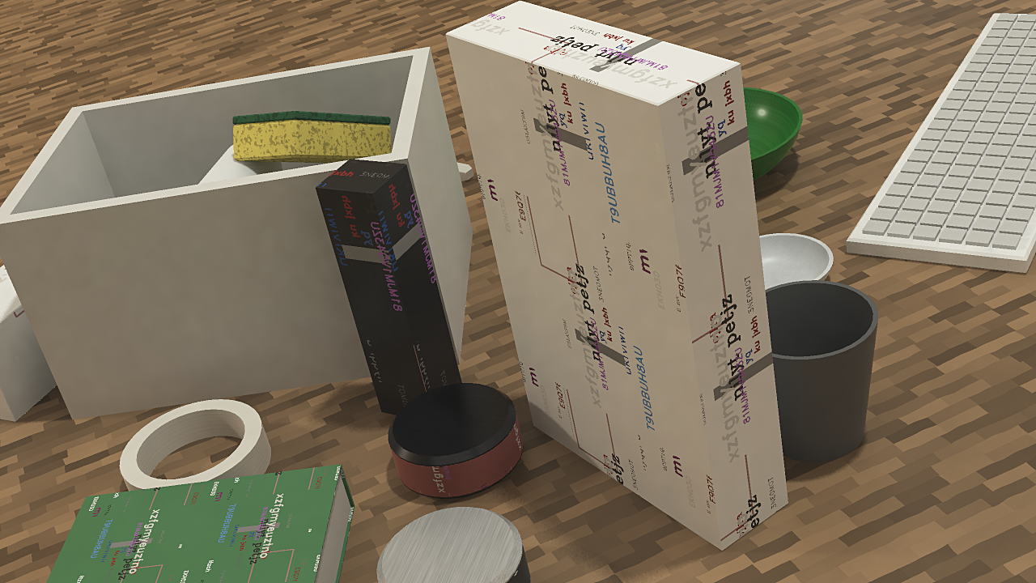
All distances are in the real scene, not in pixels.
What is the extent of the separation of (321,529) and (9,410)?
1.172ft

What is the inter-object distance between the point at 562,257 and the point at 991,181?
435mm

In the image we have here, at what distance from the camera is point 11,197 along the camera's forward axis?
0.988m

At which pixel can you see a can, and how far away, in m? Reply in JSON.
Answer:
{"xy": [456, 440], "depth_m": 0.871}

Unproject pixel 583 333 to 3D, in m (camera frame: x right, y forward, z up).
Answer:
(0.038, 0.810, -0.025)

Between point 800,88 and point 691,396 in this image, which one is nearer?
point 691,396

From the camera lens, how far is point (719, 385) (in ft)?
2.434

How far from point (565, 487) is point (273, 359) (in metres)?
0.263

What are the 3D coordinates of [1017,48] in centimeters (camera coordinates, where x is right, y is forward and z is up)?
(45.2, 124.4, 22.0)

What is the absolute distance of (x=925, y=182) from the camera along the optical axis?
1.071 metres

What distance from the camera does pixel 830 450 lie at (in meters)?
0.836

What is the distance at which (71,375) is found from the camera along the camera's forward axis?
1020mm

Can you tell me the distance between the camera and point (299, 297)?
0.980 m

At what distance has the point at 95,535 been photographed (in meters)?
0.856

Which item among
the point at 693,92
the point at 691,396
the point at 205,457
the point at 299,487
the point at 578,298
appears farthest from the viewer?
the point at 205,457

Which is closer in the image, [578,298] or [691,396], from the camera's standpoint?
[691,396]

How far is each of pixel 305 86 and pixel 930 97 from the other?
555 millimetres

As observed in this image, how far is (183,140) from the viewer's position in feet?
3.689
